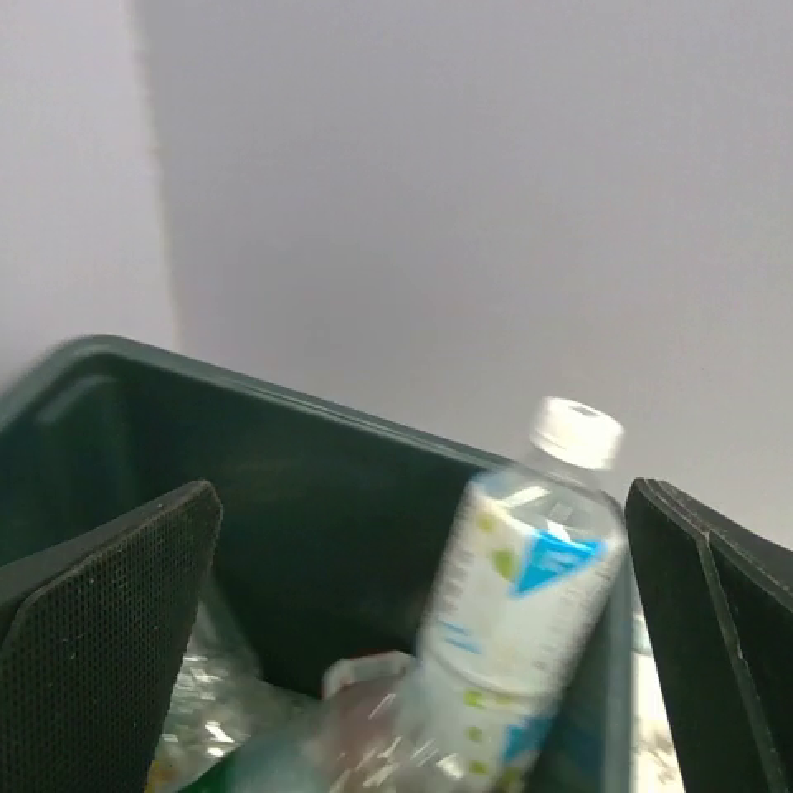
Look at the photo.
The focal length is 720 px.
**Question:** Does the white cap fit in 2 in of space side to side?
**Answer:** Yep

